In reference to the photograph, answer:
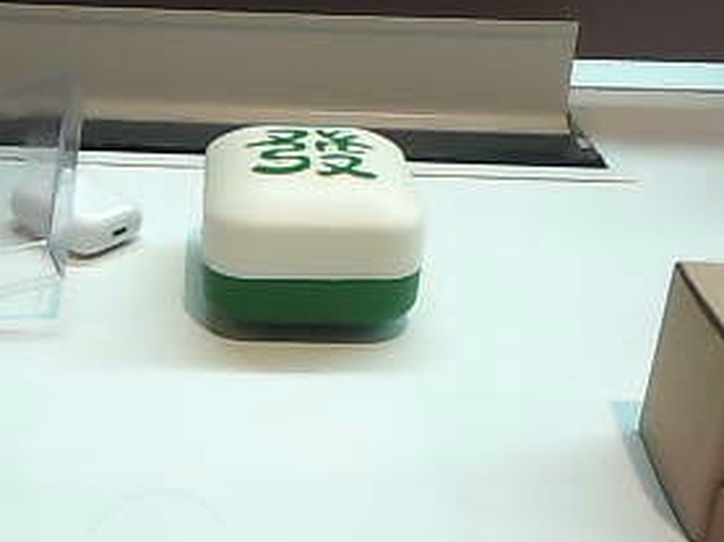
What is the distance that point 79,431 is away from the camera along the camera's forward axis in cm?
40.0

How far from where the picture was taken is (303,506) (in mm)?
377

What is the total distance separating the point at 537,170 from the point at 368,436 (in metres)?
0.276

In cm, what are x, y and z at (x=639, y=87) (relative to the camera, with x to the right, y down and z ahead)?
(17.8, -11.9, 79.3)

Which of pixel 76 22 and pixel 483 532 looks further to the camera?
pixel 76 22

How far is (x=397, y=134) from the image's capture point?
689mm

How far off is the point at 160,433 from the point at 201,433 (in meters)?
0.014

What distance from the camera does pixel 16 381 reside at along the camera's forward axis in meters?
0.425

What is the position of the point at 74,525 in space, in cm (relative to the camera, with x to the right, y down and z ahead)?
(-8.9, 7.9, 35.8)

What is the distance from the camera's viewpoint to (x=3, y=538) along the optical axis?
1.142 ft

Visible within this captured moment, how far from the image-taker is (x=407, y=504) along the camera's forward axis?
383 millimetres

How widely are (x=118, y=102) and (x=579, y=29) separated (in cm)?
29.3

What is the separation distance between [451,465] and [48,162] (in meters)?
0.289

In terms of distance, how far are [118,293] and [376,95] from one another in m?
0.279

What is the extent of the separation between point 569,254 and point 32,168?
265mm

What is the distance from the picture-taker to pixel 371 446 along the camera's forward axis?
0.408m

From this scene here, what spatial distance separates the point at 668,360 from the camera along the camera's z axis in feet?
1.331

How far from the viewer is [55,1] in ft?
2.372

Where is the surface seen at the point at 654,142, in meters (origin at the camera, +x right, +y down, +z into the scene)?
(0.167, -0.074, 0.705)

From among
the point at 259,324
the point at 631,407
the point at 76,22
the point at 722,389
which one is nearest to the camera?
the point at 722,389

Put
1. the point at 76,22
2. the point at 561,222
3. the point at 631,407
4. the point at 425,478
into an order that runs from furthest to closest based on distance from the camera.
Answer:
the point at 76,22, the point at 561,222, the point at 631,407, the point at 425,478

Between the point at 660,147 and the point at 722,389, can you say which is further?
the point at 660,147

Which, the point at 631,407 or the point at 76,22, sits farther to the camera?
the point at 76,22
